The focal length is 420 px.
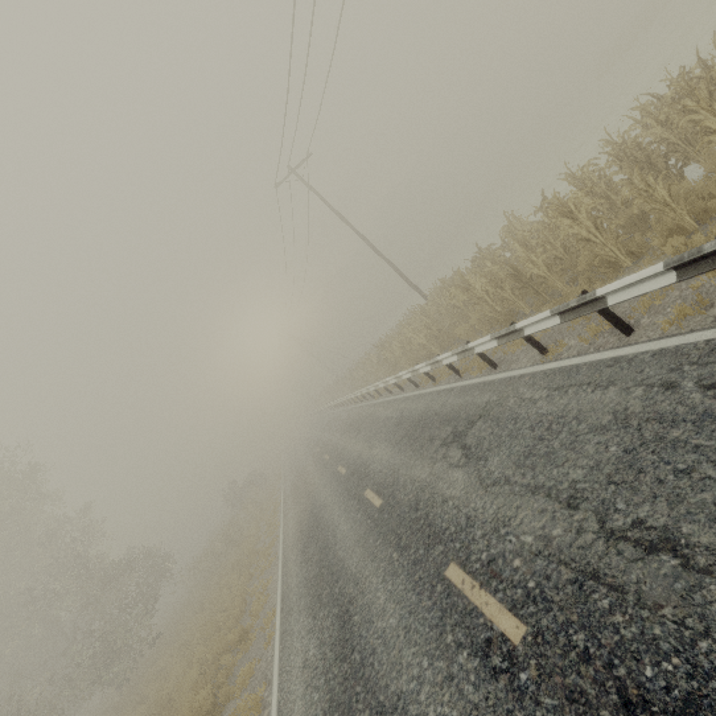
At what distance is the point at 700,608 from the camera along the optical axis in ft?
9.16

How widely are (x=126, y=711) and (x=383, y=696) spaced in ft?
71.0

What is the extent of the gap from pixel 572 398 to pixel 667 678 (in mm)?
3654

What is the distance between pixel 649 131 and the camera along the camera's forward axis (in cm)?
835

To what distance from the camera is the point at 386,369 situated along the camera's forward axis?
24.2 meters

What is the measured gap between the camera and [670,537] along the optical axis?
10.8ft

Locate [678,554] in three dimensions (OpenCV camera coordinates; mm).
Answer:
(2329, 1413, 3145)

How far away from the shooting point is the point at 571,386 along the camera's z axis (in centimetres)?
617

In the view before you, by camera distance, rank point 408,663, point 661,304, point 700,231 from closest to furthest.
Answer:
1. point 408,663
2. point 661,304
3. point 700,231

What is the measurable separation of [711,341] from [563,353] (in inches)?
121

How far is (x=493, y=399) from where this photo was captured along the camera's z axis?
834 cm

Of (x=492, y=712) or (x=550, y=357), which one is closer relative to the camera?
(x=492, y=712)

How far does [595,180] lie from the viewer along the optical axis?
29.3 ft

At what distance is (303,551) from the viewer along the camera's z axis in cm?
1289

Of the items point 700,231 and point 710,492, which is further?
point 700,231

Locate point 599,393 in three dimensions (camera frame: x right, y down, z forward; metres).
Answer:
(3.10, 0.43, 5.44)

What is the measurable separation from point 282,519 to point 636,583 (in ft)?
64.4

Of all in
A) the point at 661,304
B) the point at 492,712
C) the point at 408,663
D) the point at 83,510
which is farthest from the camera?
the point at 83,510

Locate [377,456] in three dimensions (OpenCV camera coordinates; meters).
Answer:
(0.59, 2.92, 12.91)

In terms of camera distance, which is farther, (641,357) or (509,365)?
(509,365)

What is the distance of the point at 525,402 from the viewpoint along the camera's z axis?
23.2 feet

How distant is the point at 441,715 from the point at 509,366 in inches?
260
